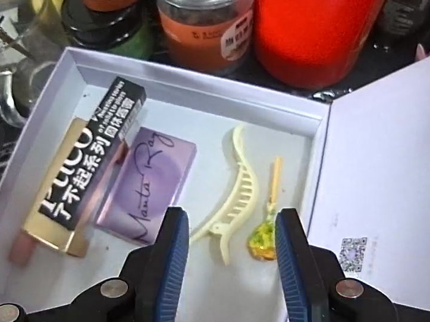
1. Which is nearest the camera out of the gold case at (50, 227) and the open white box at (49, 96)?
The gold case
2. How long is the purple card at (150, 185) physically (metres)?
0.088 metres
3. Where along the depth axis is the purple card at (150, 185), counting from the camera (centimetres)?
27.2 centimetres
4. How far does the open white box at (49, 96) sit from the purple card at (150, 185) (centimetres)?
11.2 centimetres
